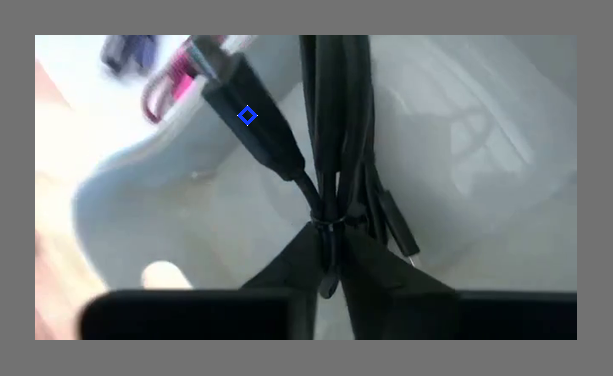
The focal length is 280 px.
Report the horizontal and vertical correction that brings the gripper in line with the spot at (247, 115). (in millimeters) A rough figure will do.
Left 26 mm, up 47 mm
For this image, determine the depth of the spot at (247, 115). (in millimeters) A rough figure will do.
About 77 mm
